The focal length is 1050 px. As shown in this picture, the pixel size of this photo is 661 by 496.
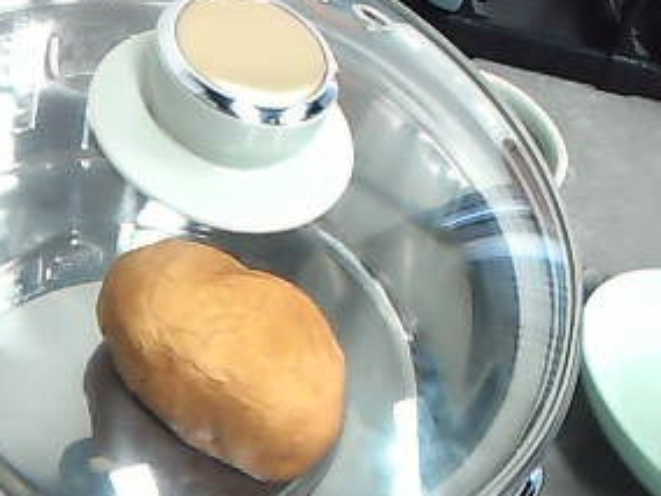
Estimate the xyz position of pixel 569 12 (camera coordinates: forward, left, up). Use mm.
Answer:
(676, -152, 150)

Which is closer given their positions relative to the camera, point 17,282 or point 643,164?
point 17,282

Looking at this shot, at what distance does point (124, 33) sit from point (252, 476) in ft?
0.504

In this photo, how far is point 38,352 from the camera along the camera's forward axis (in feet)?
1.263

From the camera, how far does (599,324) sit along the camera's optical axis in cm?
49.8

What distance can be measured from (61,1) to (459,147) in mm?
139

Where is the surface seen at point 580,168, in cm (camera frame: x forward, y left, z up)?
(60.0, -14.3, 4.6)

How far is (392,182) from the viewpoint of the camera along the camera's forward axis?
397 millimetres

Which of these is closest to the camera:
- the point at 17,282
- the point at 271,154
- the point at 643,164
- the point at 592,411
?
the point at 271,154

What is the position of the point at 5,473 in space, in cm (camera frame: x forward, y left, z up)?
(35.1, 10.5, -7.4)

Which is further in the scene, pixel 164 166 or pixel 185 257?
pixel 185 257

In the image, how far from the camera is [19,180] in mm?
383

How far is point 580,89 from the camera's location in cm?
64.8

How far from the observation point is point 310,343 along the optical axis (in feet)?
1.106

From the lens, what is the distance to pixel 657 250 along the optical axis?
0.575m

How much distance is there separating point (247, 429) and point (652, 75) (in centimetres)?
42.2

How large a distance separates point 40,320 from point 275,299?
0.100 meters

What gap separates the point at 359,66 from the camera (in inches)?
14.54

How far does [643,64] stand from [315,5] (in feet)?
1.140

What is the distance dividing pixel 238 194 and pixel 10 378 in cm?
14.8

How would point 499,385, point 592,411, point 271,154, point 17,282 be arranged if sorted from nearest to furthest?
point 271,154 < point 499,385 < point 17,282 < point 592,411

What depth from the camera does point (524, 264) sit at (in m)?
0.349
